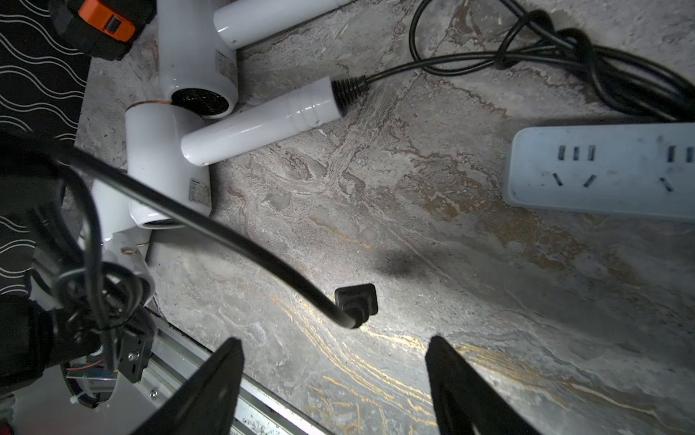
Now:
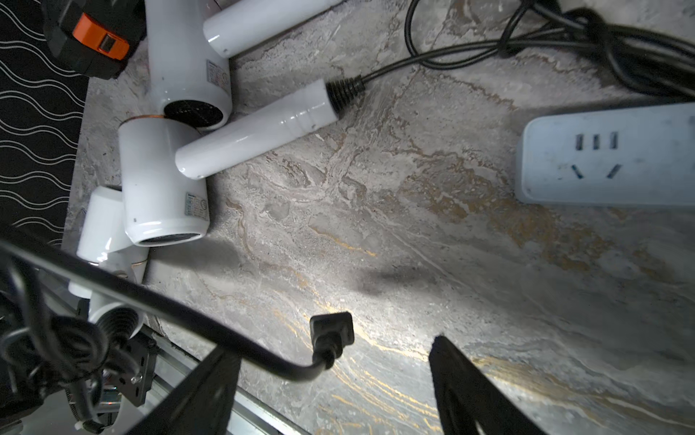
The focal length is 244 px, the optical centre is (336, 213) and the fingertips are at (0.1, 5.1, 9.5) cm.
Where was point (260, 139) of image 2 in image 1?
[265, 130]
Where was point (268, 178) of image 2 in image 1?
[270, 169]
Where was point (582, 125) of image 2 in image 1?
[565, 137]
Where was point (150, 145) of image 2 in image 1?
[157, 130]
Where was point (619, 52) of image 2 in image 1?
[603, 72]
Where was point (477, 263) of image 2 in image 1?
[464, 259]
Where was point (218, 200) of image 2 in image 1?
[220, 188]
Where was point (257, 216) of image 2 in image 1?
[259, 205]
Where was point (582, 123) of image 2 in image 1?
[565, 135]
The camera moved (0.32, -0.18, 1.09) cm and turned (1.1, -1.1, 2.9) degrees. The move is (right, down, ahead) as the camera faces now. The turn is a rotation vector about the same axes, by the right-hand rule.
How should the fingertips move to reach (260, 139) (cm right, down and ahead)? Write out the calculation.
In image 1: (265, 130)
Lens distortion: small
With the camera's turn undone = (265, 130) rotated by (-1.1, 1.1, -2.9) degrees = (267, 139)
Shift in x = 267 − 260 = 7 px, too small to triangulate
Estimated depth ≈ 21.9 cm
Right of the camera ≈ -6.9 cm
Down from the camera ≈ -6.2 cm
From the fingertips = (right, down, depth) − fingertips = (-6.9, -6.2, 21.9) − (0.1, 5.1, 9.5) = (-7.0, -11.3, 12.4) cm
Between the fingers? no
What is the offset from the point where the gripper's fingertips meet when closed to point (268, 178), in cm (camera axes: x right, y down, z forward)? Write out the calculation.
In image 1: (270, 169)
Lens distortion: small
With the camera's turn undone = (270, 169) rotated by (-1.1, 1.1, -2.9) degrees = (273, 177)
Shift in x = 273 − 268 = 5 px, too small to triangulate
Estimated depth ≈ 25.2 cm
Right of the camera ≈ -7.1 cm
Down from the camera ≈ -3.3 cm
From the fingertips = (right, down, depth) − fingertips = (-7.1, -3.3, 25.2) − (0.1, 5.1, 9.5) = (-7.2, -8.4, 15.7) cm
Between the fingers? no
